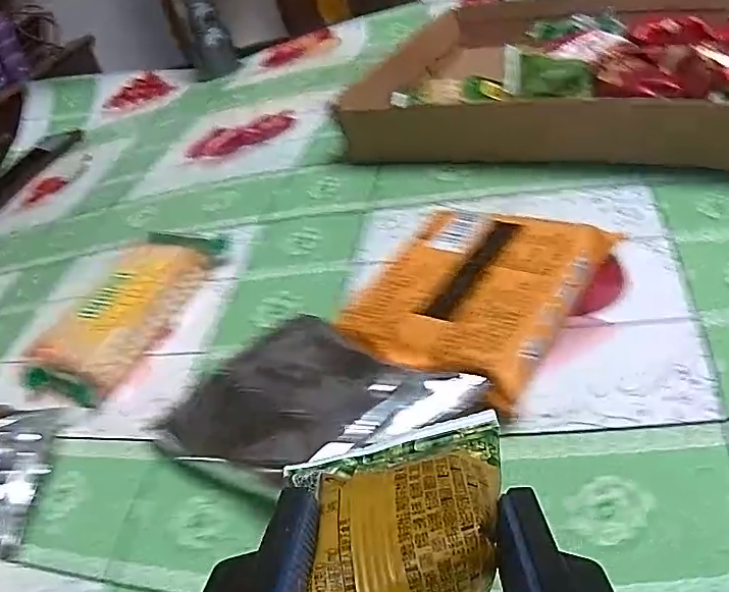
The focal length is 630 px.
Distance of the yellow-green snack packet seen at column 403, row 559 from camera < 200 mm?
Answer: Yes.
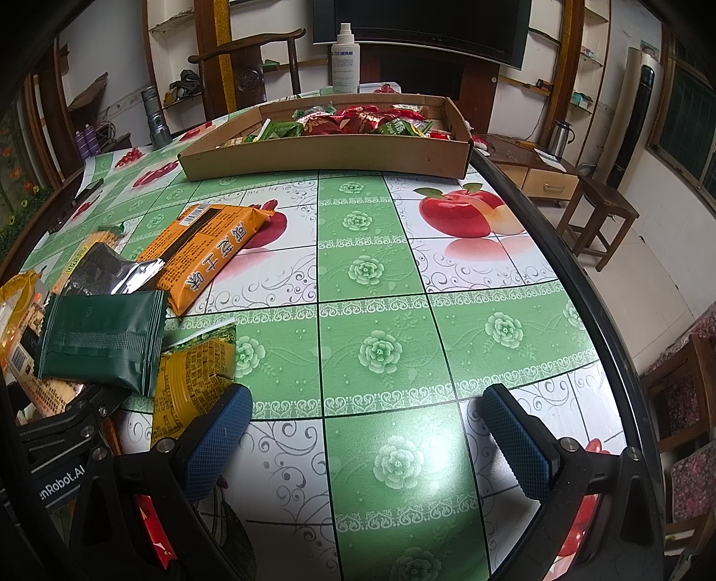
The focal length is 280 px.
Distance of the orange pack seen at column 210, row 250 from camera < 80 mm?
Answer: No.
